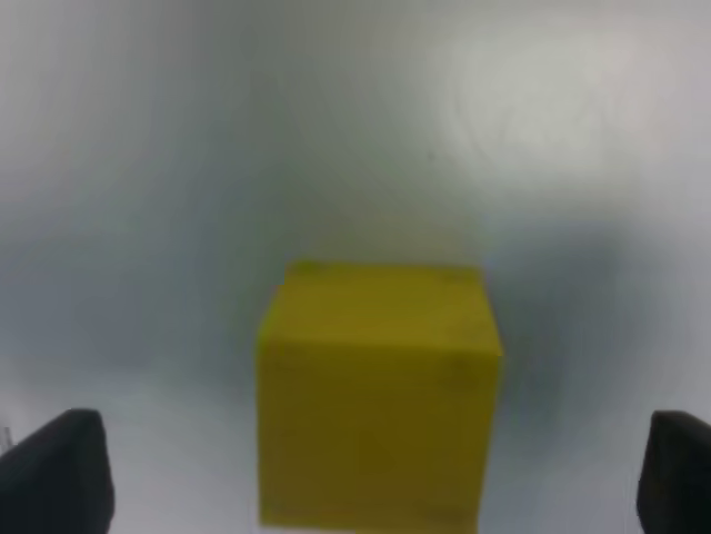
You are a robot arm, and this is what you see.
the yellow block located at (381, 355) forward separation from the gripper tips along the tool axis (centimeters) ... 1
